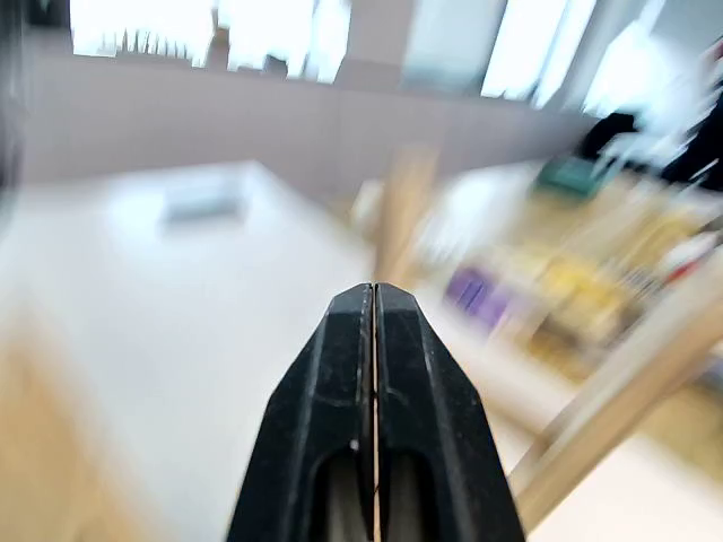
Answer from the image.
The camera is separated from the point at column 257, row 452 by 2 in.
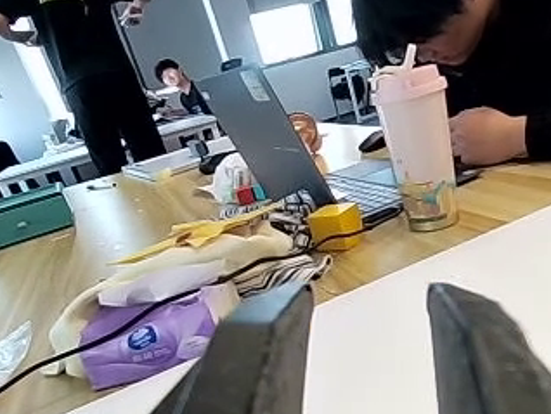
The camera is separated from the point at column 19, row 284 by 32 in.
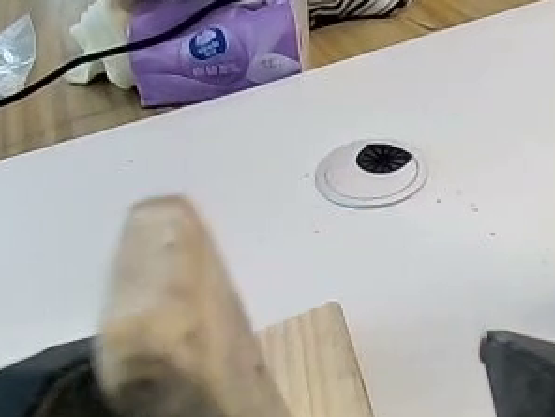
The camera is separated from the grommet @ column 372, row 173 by 12 in.
